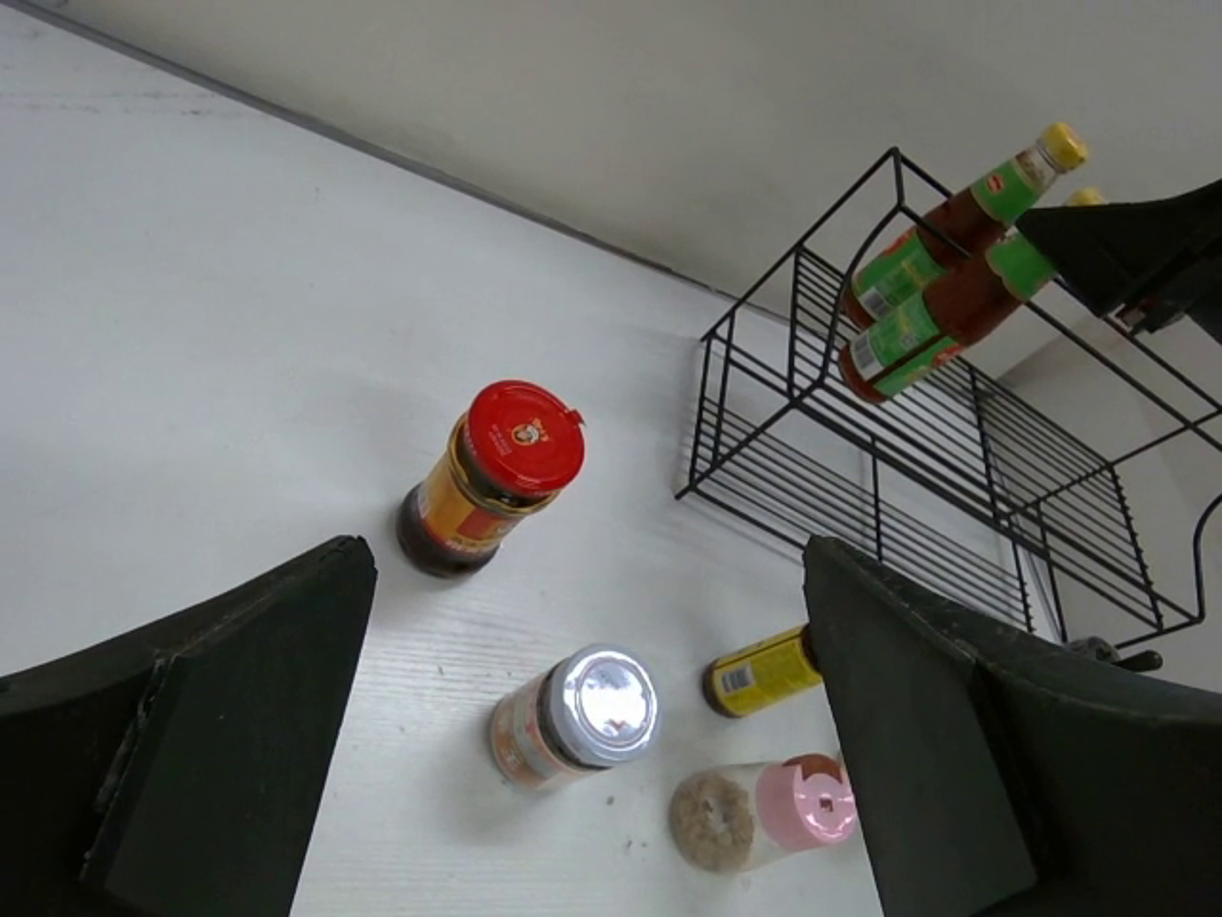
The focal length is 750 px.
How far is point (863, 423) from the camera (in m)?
0.81
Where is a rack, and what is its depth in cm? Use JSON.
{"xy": [986, 444], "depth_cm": 93.5}
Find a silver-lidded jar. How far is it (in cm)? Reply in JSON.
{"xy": [579, 721], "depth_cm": 36.6}
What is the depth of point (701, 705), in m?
0.52
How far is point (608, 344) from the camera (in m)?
0.65
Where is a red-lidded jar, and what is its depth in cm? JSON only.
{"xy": [516, 449], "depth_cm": 37.5}
